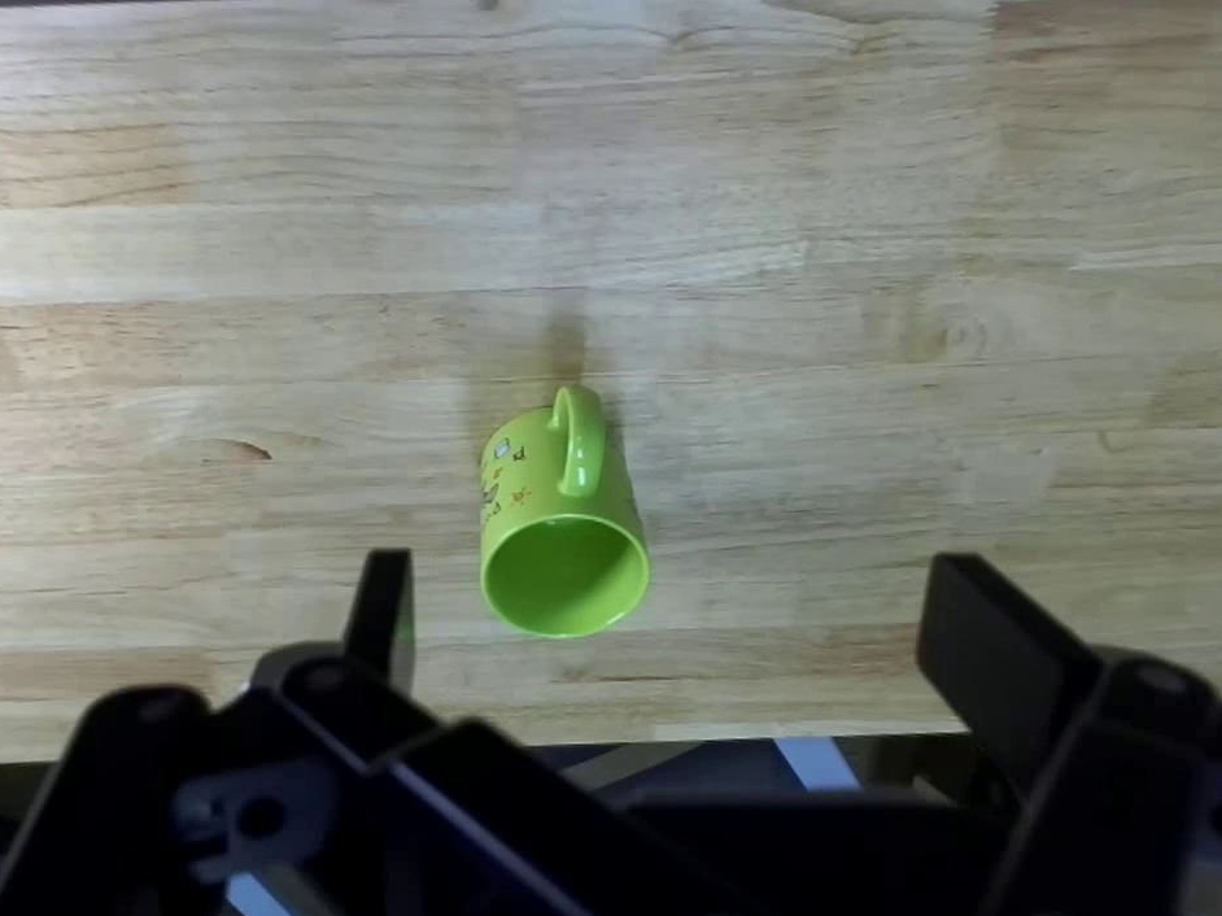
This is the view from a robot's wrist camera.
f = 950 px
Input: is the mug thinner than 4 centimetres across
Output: no
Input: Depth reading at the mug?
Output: Roughly 55.1 centimetres from the viewpoint.
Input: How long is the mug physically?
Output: I'd guess 12.3 centimetres.
